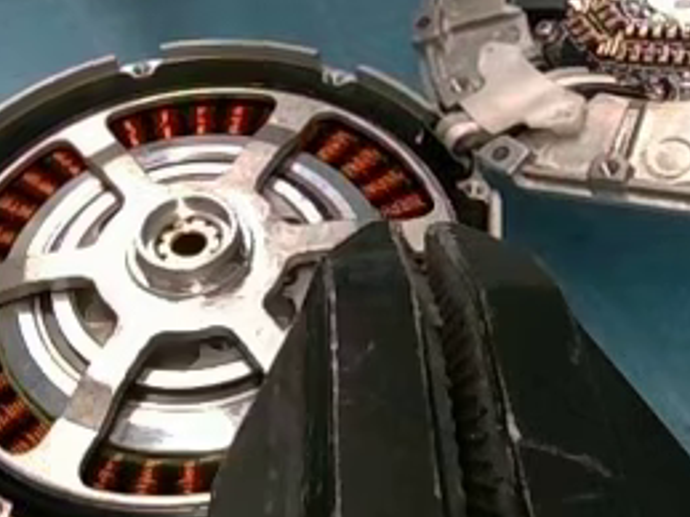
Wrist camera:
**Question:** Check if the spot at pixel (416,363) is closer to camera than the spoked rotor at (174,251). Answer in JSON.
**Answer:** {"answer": true}

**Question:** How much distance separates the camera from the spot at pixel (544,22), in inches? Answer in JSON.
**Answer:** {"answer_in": 7.0}

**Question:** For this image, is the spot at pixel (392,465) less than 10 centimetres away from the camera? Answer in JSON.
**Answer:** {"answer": true}

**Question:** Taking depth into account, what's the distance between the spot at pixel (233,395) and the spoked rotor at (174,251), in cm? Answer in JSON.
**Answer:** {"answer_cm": 2.4}

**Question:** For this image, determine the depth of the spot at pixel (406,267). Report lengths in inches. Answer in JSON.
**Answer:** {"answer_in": 3.4}

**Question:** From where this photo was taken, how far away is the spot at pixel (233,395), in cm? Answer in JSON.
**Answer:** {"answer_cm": 14.6}

